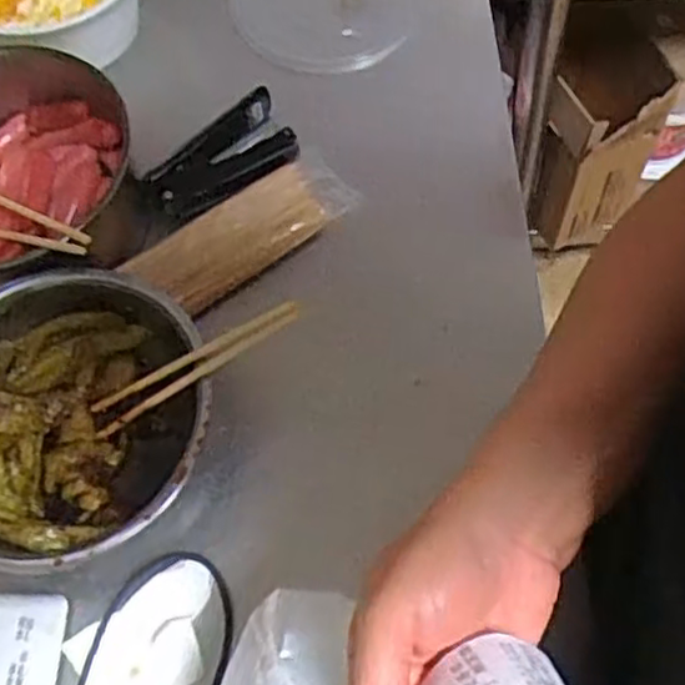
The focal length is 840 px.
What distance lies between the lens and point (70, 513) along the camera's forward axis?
55.6cm

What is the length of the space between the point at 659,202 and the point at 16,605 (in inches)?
16.47

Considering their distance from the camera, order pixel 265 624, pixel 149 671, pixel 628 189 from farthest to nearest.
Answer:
pixel 628 189 → pixel 149 671 → pixel 265 624

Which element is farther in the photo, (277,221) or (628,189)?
(628,189)

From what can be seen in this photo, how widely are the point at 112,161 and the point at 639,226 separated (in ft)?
1.386

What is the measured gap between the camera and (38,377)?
0.575 m

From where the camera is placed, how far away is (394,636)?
325 mm

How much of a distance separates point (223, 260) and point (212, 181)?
64 millimetres

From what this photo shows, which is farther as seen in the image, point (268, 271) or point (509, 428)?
point (268, 271)

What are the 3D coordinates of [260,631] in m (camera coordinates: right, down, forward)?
(-0.039, 0.142, 0.427)

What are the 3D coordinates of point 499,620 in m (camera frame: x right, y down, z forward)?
(0.065, 0.113, 0.346)

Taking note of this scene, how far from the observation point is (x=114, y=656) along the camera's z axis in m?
0.524

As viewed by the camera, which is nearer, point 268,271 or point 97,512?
point 97,512

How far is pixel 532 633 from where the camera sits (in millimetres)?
349

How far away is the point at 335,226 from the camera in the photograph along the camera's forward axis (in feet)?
2.067

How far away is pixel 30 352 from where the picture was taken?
0.571 meters

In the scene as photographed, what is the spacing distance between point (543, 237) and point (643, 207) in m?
0.915

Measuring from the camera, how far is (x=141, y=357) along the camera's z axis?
22.87 inches

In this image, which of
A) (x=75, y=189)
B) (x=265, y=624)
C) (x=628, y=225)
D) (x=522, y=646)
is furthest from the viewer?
(x=75, y=189)

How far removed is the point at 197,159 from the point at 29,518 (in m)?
0.271

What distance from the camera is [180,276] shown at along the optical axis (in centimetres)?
61.0

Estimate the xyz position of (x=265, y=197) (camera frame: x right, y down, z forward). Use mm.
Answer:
(-56, -106, 619)
